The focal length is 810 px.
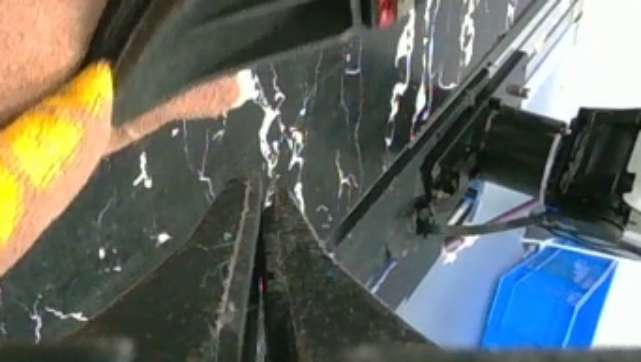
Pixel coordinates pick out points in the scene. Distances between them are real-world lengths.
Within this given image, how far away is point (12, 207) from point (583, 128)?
0.480m

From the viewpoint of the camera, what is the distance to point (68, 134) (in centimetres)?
21.7

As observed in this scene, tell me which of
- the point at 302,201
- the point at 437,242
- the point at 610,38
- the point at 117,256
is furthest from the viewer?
the point at 610,38

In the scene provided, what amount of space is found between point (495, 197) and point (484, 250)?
12.2cm

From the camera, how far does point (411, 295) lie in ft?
2.078

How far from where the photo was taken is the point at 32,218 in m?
0.213

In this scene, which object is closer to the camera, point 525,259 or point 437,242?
point 437,242

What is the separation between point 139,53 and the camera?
0.723 ft

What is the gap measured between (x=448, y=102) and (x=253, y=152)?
0.256 metres

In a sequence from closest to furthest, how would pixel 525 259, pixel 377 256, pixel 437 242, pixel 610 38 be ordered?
pixel 377 256, pixel 437 242, pixel 610 38, pixel 525 259

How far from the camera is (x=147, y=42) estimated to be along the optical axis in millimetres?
219

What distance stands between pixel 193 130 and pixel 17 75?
10.7 cm

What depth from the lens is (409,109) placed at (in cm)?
51.1

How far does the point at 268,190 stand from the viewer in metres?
0.379

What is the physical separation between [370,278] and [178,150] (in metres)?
0.262

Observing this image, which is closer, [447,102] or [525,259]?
[447,102]

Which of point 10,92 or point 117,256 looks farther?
point 117,256

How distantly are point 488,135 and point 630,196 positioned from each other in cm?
11.5

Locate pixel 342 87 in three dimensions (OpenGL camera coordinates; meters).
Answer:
(0.011, 0.048, -0.414)

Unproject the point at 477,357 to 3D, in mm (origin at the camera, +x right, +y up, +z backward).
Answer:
(6, -7, -34)

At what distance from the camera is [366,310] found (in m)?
0.086

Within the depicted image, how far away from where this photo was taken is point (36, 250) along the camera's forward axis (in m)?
0.252

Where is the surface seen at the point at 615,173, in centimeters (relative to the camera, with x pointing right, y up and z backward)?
(20.0, 0.6, -56.7)
